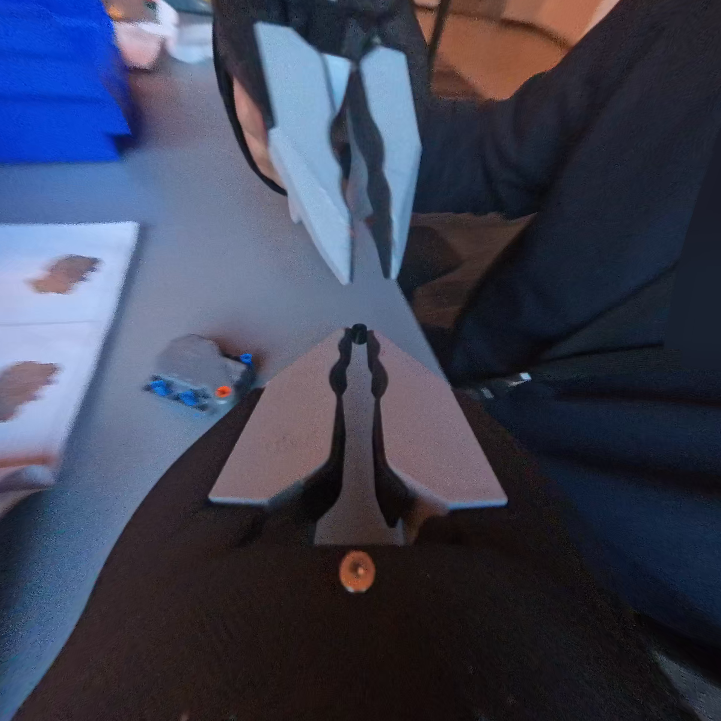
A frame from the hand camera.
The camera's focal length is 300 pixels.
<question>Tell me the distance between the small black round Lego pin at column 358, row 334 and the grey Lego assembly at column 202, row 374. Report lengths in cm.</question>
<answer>8.9 cm.</answer>
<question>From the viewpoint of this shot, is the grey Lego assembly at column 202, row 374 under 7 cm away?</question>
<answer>No.</answer>
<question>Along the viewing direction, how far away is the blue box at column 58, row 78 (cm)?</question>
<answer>23.1 cm.</answer>
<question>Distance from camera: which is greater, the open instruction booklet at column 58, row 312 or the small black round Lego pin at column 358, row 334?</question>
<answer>The open instruction booklet.</answer>
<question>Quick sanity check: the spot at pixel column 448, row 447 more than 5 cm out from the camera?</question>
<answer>Yes.</answer>
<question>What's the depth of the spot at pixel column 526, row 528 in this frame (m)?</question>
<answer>0.060 m.</answer>
